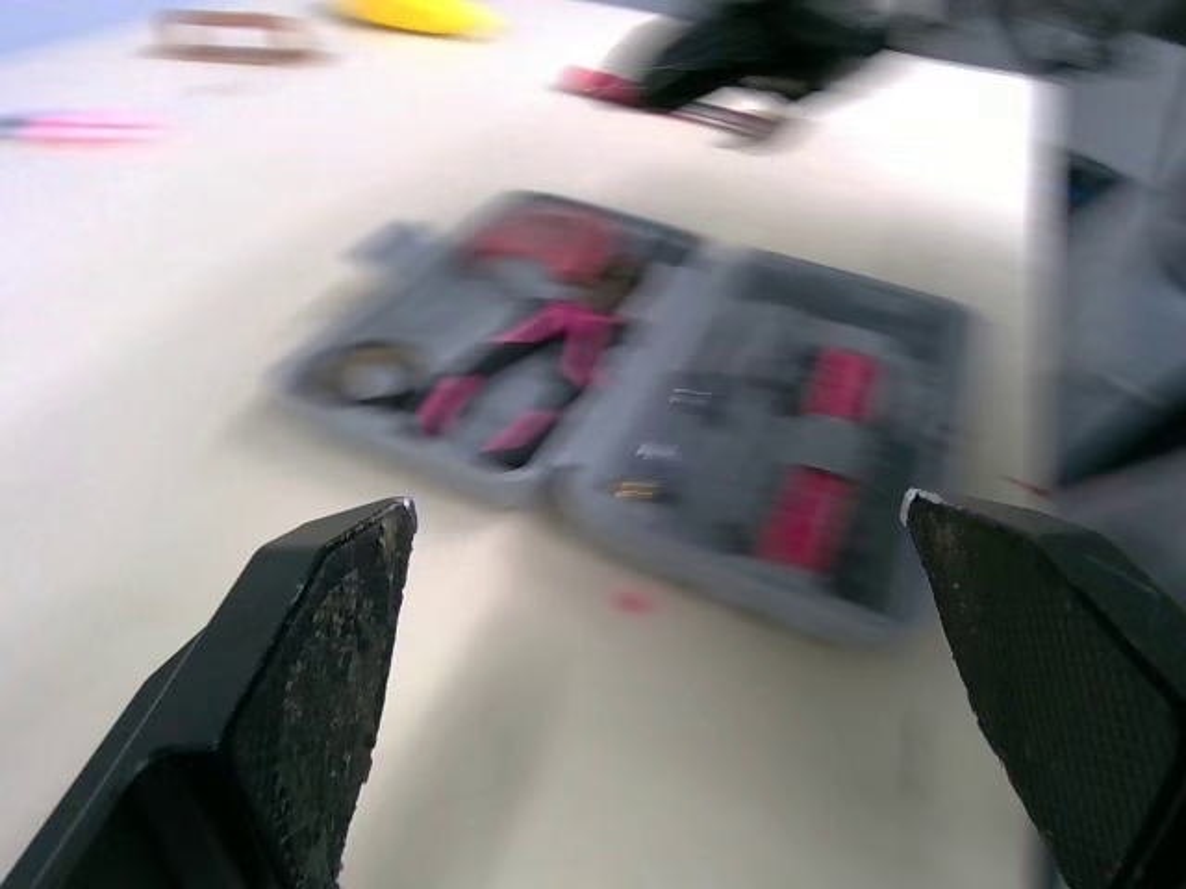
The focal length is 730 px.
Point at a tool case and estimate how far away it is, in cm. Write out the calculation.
Location: (764, 412)
Edge pixels: (348, 319), (940, 485)
Span in the image = sqrt((940 - 348)^2 + (485 - 319)^2) = 615 px
True span ≈ 22.6 cm
Distance = focal length * true span / span in the image = 730 * 22.6 / 615 = 26.8 cm
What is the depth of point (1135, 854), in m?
0.06
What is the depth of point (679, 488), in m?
0.24
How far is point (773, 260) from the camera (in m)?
0.35
